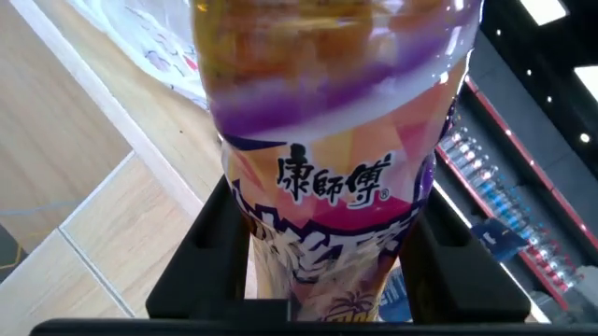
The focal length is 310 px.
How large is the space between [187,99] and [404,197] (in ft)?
1.179

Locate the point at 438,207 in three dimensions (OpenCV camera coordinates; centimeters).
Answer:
(4.3, 1.2, 9.4)

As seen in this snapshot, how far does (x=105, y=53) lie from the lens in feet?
0.993

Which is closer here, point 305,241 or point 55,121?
point 305,241

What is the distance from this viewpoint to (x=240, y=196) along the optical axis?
8.4 centimetres

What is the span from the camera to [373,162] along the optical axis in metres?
0.067

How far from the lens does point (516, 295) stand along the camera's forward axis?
0.067m

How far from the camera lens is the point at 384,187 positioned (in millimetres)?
72

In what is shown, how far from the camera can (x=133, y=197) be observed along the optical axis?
0.935ft

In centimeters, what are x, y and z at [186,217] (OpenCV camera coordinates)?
(-9.9, 4.4, 27.7)

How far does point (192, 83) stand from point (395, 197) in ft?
1.171

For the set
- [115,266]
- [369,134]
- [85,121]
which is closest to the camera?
[369,134]

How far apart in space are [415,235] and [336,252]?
0.085 feet

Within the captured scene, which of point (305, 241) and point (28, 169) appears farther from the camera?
point (28, 169)

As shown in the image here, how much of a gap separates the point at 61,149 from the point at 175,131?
795 mm

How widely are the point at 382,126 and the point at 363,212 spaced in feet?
0.077

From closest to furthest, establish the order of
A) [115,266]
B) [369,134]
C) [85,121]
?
[369,134] < [115,266] < [85,121]

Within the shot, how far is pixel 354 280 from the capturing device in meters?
0.092

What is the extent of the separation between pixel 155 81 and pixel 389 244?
340mm

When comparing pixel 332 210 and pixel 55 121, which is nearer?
pixel 332 210

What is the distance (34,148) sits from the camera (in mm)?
909

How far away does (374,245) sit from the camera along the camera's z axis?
0.084 metres

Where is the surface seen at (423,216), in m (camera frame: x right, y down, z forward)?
(0.037, 0.014, 0.091)
